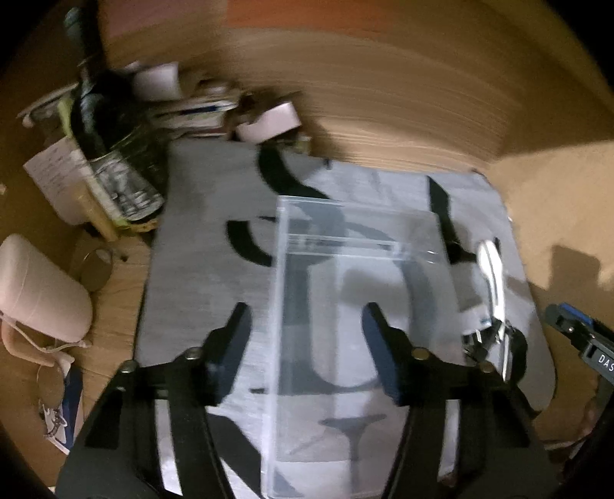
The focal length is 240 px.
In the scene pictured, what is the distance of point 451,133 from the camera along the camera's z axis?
0.33 m

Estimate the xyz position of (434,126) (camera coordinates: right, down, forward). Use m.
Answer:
(0.220, -0.212, 0.325)

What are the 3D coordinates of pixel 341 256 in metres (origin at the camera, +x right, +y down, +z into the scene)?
(0.040, 0.009, 0.274)

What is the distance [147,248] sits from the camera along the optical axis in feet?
0.84

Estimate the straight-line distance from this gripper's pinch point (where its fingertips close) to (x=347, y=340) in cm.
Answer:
12.1

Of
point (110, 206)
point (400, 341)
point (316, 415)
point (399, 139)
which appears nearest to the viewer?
point (400, 341)

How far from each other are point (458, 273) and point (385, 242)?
12.5 centimetres

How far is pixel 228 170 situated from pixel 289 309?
16.9 cm

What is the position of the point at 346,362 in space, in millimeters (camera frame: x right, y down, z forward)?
(39, 114, 215)

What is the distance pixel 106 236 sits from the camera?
24.2 cm

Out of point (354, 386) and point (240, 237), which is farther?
point (240, 237)

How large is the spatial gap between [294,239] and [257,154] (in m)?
0.10

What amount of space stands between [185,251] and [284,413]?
0.675 ft

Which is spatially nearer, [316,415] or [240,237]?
[316,415]

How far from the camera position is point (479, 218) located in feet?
1.10

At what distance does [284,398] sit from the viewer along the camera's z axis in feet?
0.63

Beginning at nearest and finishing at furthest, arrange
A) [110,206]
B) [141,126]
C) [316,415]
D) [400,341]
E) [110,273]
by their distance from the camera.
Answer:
[400,341] → [141,126] → [316,415] → [110,206] → [110,273]

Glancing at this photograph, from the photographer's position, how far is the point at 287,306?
0.24 m

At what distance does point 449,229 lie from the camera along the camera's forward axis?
0.32 meters

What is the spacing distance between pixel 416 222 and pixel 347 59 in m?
0.23

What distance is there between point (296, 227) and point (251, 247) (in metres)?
0.06

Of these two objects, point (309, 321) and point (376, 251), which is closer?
point (309, 321)

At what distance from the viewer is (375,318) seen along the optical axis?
9.5cm

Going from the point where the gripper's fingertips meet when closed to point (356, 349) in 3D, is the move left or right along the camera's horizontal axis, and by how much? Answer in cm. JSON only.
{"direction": "right", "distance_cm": 5.0}

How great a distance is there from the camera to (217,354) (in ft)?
0.24

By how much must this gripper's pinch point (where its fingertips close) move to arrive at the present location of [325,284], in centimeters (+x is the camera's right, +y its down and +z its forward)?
(1.9, 0.4, 12.5)

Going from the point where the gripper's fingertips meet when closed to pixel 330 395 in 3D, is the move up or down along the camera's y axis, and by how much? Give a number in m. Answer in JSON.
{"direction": "down", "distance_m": 0.109}
